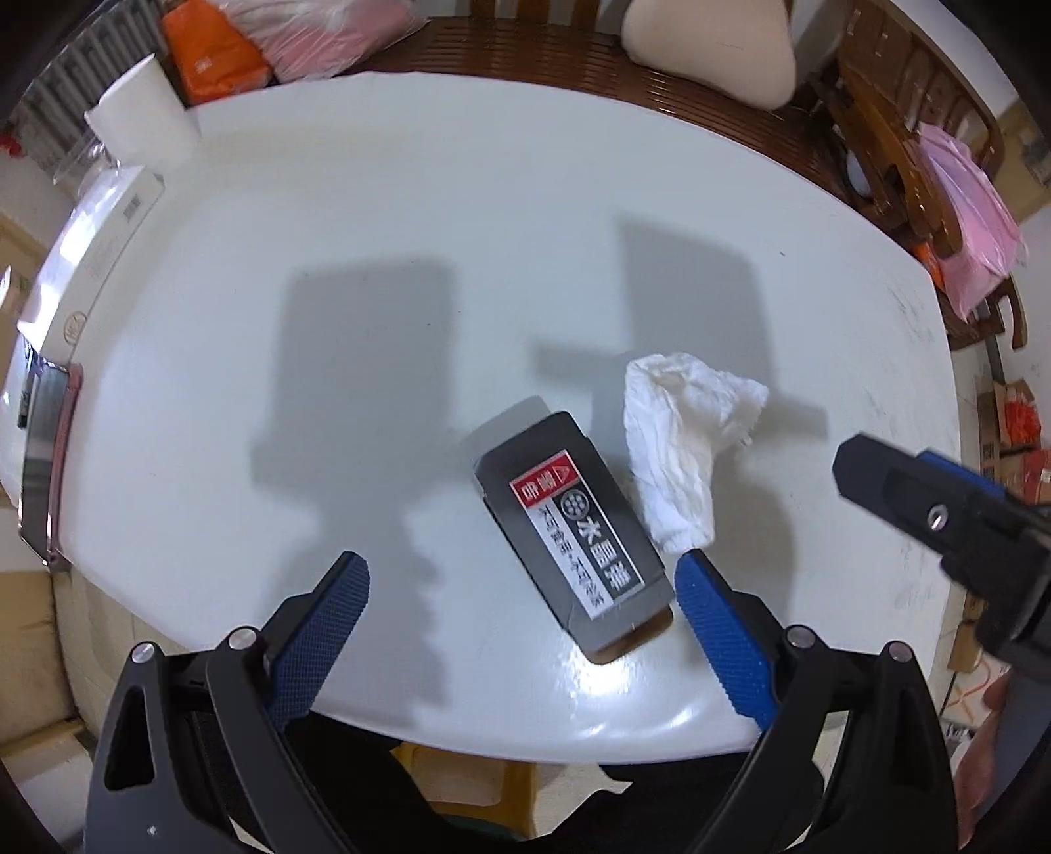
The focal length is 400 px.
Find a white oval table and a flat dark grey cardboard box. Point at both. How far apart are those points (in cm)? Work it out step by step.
White oval table: at (459, 217), depth ≈ 21.1 cm
Flat dark grey cardboard box: at (574, 531), depth ≈ 16.4 cm
Offset across the image ≈ 18.0 cm
Depth offset = 21.1 - 16.4 = 4.7 cm
Total distance = √(offset across the image² + depth offset²) = √(18.0² + 4.7²) = 18.6 cm
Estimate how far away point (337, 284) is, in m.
0.198
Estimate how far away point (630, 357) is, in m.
0.203
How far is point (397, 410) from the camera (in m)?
0.189
